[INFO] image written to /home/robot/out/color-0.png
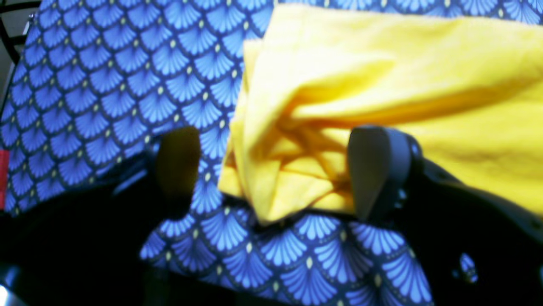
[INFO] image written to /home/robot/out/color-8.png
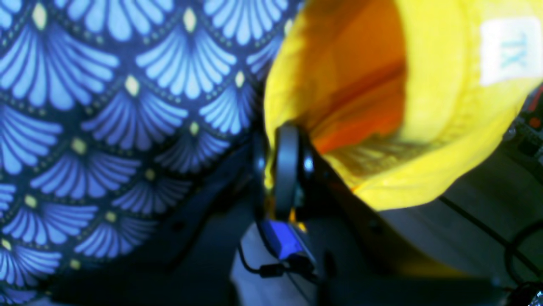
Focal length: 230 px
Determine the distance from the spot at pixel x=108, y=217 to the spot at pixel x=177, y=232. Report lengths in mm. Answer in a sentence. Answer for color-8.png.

That's roughly 64 mm.

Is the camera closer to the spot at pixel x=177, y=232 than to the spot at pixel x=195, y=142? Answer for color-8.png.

Yes

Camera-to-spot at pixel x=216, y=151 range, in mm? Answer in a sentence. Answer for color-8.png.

It's roughly 112 mm from the lens.

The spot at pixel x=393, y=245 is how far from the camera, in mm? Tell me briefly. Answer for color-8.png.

60 mm, roughly.

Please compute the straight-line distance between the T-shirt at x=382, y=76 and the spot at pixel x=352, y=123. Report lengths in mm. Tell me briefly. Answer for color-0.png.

Roughly 33 mm.

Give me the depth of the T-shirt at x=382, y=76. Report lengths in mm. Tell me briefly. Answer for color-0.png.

Somewhere near 133 mm.

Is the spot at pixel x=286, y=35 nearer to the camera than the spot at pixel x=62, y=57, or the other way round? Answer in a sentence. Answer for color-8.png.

The spot at pixel x=62, y=57 is closer to the camera.

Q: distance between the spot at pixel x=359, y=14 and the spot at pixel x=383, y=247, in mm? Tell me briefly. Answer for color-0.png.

About 145 mm apart.

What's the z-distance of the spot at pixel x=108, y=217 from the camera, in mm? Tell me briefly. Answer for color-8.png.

Approximately 102 mm.

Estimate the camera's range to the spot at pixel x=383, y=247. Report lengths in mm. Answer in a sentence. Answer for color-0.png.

I'd estimate 137 mm.

